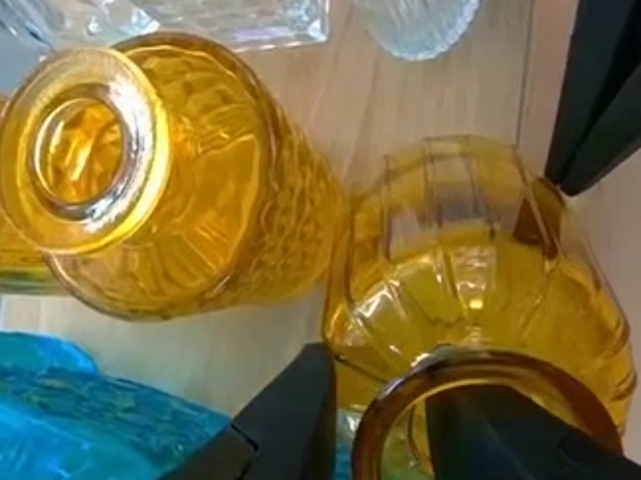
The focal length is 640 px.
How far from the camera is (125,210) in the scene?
0.132 metres

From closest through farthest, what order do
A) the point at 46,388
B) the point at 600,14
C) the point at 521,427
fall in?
the point at 521,427
the point at 600,14
the point at 46,388

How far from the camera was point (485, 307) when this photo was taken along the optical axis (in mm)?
100

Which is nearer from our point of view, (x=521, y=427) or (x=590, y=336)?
(x=521, y=427)

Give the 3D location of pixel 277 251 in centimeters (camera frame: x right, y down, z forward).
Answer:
(-1.1, 0.3, 16.7)

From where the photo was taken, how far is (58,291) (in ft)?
0.672

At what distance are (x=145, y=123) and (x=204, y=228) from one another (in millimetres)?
27

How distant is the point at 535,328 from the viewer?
0.100 meters

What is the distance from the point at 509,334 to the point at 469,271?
0.012 m

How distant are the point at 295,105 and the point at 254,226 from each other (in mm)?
91

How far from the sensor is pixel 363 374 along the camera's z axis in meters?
0.104

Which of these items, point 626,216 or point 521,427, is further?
point 626,216

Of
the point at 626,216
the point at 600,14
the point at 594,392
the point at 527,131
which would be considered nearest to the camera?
the point at 594,392

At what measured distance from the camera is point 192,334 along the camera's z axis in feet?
0.761

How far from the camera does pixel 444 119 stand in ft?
0.696

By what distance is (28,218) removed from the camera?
0.456 ft

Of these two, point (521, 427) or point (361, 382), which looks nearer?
point (521, 427)

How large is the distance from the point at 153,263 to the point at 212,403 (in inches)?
3.69

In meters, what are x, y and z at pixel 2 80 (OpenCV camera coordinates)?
(-0.784, -0.395, 1.604)

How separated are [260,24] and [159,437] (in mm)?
139

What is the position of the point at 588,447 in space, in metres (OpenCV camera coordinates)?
(0.029, 0.023, 0.068)

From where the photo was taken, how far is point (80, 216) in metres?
0.135

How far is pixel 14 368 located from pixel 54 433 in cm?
4.1
